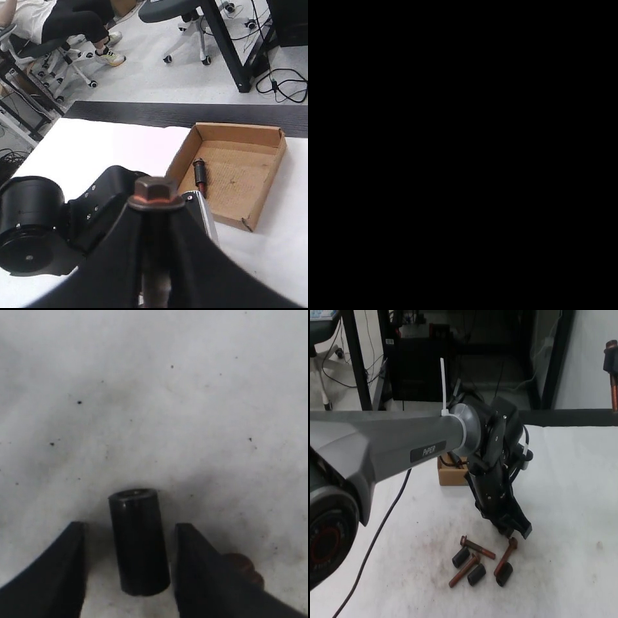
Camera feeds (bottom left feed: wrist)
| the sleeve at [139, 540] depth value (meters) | 0.115 |
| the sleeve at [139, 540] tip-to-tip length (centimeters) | 3.8 |
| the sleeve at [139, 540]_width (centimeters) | 1.8 |
